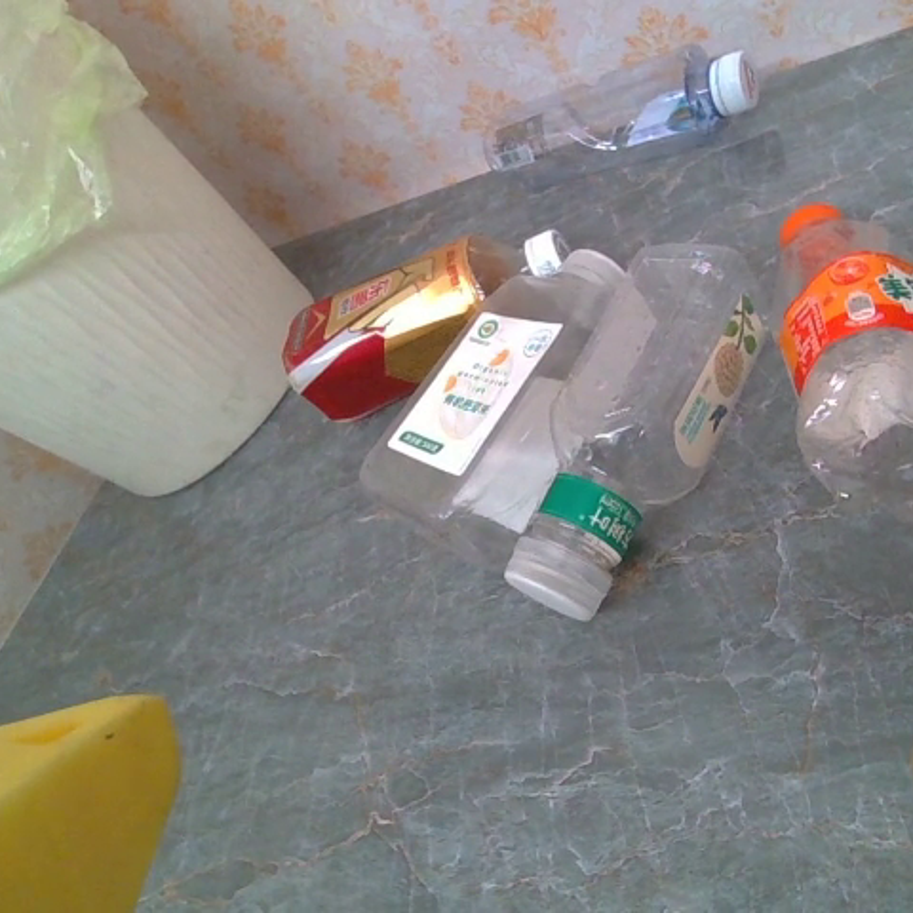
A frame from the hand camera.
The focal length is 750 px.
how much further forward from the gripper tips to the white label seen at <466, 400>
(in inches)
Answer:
10.2 inches
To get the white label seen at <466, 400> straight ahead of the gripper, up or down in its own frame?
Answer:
down
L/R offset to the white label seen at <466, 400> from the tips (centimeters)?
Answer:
left by 3.7 centimeters
